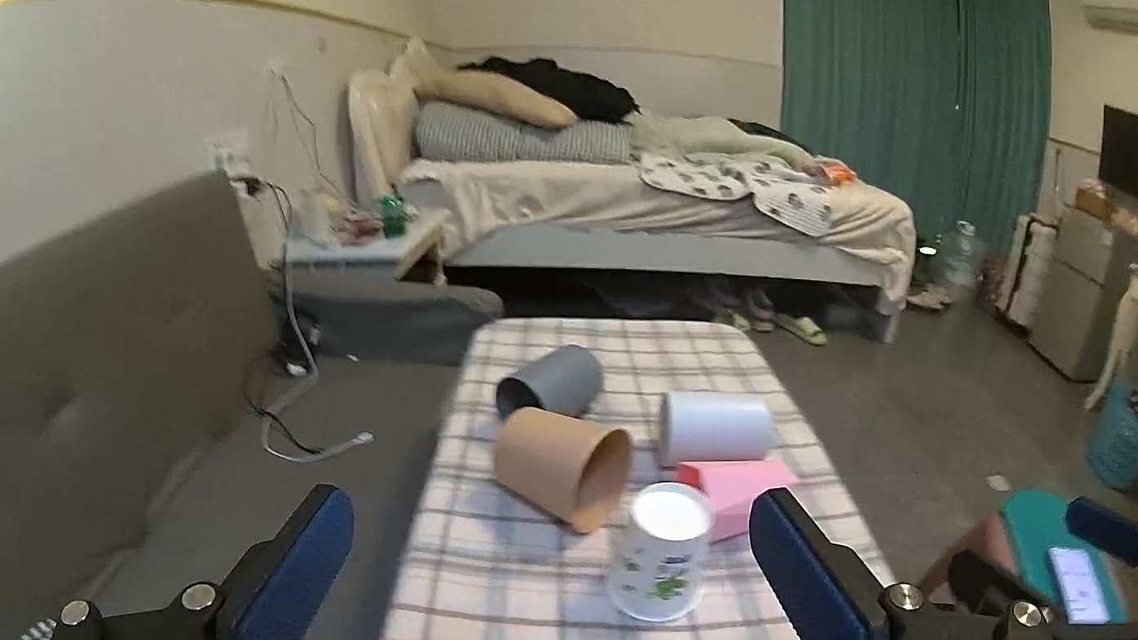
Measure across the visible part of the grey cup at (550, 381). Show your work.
Actual span ≈ 11.1 cm
Opposite edges: (498, 383), (604, 380)
Span in pixels = √((604 − 498)² + (383 − 380)²) = 106 px
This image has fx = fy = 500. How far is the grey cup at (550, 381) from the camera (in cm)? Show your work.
Depth = focal length × actual span ÷ span in pixels = 500 × 11.1 ÷ 106 = 52.4 cm
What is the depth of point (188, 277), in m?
0.731
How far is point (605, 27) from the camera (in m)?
2.580
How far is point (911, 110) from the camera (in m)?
2.613
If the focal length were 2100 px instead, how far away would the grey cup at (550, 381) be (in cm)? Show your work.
Depth = focal length × actual span ÷ span in pixels = 2100 × 11.1 ÷ 106 = 219.9 cm
